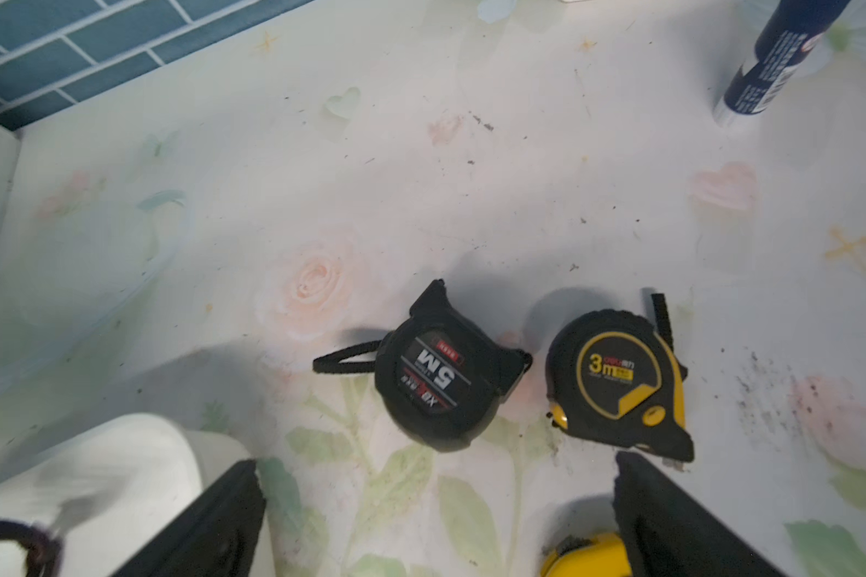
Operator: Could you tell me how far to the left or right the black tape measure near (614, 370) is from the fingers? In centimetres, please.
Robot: right by 8.9 centimetres
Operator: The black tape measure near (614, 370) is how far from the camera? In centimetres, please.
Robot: 18.0 centimetres
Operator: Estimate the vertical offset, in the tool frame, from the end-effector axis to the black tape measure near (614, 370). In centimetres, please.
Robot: down by 3.7 centimetres
